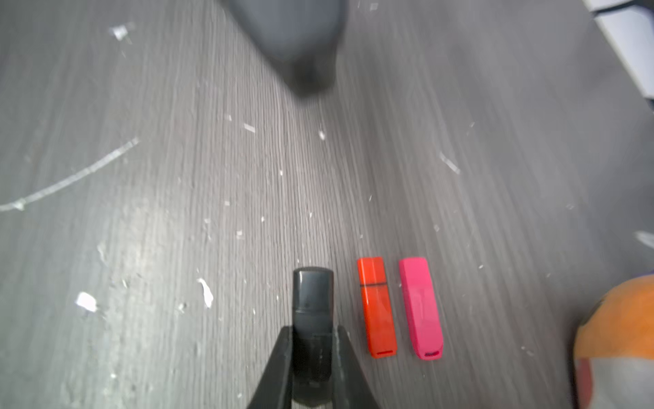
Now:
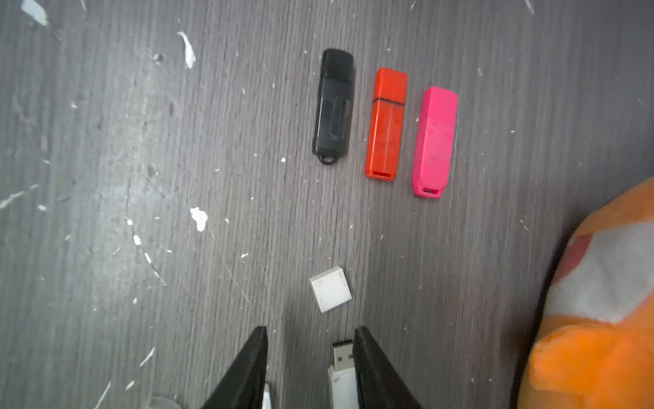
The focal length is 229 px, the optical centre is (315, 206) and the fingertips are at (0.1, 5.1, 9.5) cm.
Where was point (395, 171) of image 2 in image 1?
[396, 346]
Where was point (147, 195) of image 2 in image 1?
out of view
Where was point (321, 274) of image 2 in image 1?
out of view
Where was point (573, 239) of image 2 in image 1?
[576, 360]
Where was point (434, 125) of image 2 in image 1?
[415, 292]
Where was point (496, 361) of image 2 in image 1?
out of view
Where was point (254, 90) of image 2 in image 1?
[263, 307]
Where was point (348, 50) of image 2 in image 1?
[330, 251]
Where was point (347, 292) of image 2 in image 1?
out of view
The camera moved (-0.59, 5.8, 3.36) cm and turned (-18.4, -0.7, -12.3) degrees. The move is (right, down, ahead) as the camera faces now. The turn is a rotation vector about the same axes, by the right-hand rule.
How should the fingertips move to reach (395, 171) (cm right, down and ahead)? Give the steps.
In image 1: (396, 346)
Lens distortion: small, but non-square pixels can throw off triangulation
Depth ≈ 12.5 cm
Right of the camera = (x - centre x) * depth / focal length = (395 - 315) * 12.5 / 229 = 4.4 cm
Down from the camera = (y - centre y) * depth / focal length = (171 - 206) * 12.5 / 229 = -1.9 cm
Offset = (right, down, depth) - fingertips = (4.4, -1.9, 12.5) - (0.1, 5.1, 9.5) = (4.3, -7.0, 3.0) cm
Between the fingers? no
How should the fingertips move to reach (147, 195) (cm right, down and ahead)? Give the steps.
In image 1: out of view, so can't triangulate
Depth ≈ 10.7 cm
Right of the camera = (x - centre x) * depth / focal length = (147 - 315) * 10.7 / 229 = -7.8 cm
Down from the camera = (y - centre y) * depth / focal length = (195 - 206) * 10.7 / 229 = -0.5 cm
Offset = (right, down, depth) - fingertips = (-7.8, -0.5, 10.7) - (0.1, 5.1, 9.5) = (-7.9, -5.6, 1.2) cm
Between the fingers? no
